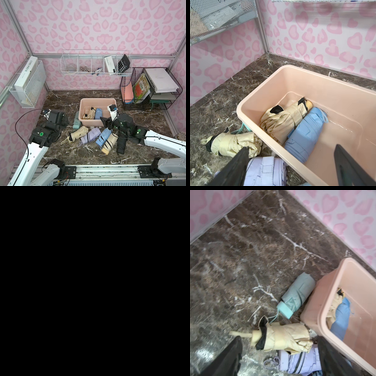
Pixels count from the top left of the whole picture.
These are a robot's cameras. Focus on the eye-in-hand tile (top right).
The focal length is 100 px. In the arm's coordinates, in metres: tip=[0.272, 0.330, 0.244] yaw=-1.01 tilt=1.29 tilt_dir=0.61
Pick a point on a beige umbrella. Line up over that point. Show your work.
Beige umbrella: at (283, 119)
Where the gripper would land: (298, 177)
Gap right in the picture ~ -0.035 m
Gap up in the picture ~ 0.136 m
Picture right, in the arm's axes = (cos(yaw), sin(yaw)) = (cos(-1.01), sin(-1.01)) = (0.532, -0.847)
Picture up, in the arm's axes = (-sin(yaw), cos(yaw)) = (0.847, 0.532)
Move = gap right * picture right + gap up * picture up = -0.035 * (0.532, -0.847) + 0.136 * (0.847, 0.532) = (0.097, 0.102) m
Goal = tip + move = (0.272, 0.330) + (0.097, 0.102) = (0.369, 0.432) m
Length of the move = sqrt(0.097**2 + 0.102**2) = 0.141 m
Lined up to begin with (within 0.02 m)? 0.141 >= 0.02, so no
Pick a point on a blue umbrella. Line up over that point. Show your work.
Blue umbrella: at (305, 133)
Where the gripper would land: (298, 177)
Gap right in the picture ~ 0.023 m
Gap up in the picture ~ 0.107 m
Picture right, in the arm's axes = (cos(yaw), sin(yaw)) = (cos(-1.01), sin(-1.01)) = (0.532, -0.847)
Picture up, in the arm's axes = (-sin(yaw), cos(yaw)) = (0.847, 0.532)
Move = gap right * picture right + gap up * picture up = 0.023 * (0.532, -0.847) + 0.107 * (0.847, 0.532) = (0.103, 0.037) m
Goal = tip + move = (0.272, 0.330) + (0.103, 0.037) = (0.375, 0.367) m
Length of the move = sqrt(0.103**2 + 0.037**2) = 0.109 m
Lined up to begin with (within 0.02 m)? 0.109 >= 0.02, so no
